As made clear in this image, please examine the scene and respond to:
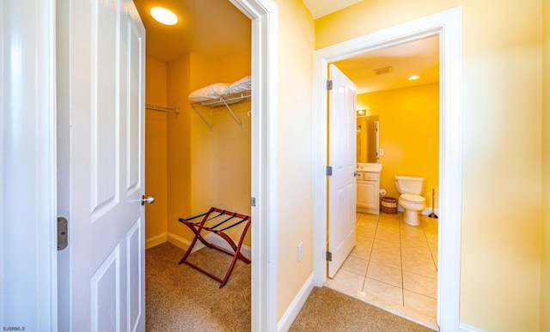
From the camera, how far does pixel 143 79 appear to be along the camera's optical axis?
3.66 ft

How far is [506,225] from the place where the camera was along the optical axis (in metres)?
1.11

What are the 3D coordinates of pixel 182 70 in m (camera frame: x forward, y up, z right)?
(2.28, 1.13, -1.09)

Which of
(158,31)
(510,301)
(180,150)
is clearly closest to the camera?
(510,301)

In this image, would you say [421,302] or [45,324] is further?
[421,302]

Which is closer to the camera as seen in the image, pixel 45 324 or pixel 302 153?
pixel 45 324

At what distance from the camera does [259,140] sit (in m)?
1.11

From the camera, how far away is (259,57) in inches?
43.3

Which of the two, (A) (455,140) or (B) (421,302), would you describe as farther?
(B) (421,302)

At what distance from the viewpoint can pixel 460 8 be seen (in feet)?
3.84

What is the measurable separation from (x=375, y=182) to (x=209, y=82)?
3.23 metres

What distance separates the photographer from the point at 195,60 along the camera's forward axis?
2.25 m

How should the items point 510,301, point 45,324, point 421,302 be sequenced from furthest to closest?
point 421,302
point 510,301
point 45,324

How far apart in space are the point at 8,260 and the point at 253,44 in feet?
4.08

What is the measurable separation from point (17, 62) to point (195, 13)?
162 cm

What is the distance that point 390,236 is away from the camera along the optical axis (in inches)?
107

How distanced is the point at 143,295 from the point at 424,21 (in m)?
2.45

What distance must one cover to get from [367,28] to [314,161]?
1097 mm

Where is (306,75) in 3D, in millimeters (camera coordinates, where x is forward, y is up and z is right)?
(1581, 746, 257)

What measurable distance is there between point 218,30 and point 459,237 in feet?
8.13

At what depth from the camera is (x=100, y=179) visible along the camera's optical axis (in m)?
0.65

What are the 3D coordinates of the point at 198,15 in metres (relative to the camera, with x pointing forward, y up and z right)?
(1.61, 1.26, -0.64)

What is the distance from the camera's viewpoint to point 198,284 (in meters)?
1.74
